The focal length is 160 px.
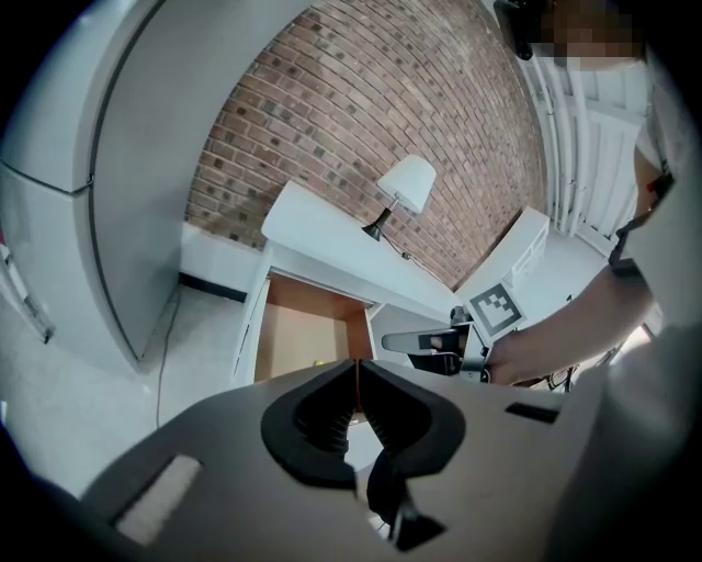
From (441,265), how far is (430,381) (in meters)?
1.467

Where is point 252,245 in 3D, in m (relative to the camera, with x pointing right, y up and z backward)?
(-0.526, 0.168, -0.775)

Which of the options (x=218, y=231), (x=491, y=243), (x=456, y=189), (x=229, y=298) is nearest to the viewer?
(x=218, y=231)

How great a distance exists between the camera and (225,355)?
62.4 cm

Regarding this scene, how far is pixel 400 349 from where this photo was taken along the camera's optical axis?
21.8 centimetres

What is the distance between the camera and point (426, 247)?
115.5 cm

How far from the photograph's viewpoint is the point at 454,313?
0.764 ft

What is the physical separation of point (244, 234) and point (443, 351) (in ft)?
2.989

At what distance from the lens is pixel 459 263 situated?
1.408m

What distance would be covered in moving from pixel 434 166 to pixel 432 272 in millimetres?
856

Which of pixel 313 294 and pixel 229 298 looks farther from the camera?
pixel 229 298

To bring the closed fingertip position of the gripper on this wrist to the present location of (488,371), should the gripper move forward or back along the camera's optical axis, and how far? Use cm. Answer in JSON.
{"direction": "forward", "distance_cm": 5.3}

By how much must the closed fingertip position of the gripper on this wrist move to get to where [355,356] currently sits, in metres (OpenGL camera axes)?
(-0.001, -0.178, -0.347)

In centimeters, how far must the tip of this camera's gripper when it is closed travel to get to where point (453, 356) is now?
15.4

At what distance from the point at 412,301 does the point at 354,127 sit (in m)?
0.762

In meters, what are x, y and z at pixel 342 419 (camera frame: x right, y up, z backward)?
(-0.006, -0.085, -0.080)

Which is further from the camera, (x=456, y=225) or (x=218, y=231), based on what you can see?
(x=456, y=225)

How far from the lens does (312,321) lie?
0.466 m

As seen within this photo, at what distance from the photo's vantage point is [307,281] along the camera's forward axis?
363 mm

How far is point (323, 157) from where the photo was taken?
0.634 metres

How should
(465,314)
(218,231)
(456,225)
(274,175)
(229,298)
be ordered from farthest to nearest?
(456,225), (229,298), (218,231), (274,175), (465,314)

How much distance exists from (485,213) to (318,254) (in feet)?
5.020

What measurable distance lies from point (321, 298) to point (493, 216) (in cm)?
163.5

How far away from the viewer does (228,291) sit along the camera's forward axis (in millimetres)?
813

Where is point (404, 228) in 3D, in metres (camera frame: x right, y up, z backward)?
(0.321, 0.310, -1.001)

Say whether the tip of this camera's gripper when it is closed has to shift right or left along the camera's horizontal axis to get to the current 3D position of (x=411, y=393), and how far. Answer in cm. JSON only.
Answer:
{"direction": "right", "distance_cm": 1.7}

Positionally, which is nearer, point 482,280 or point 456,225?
point 456,225
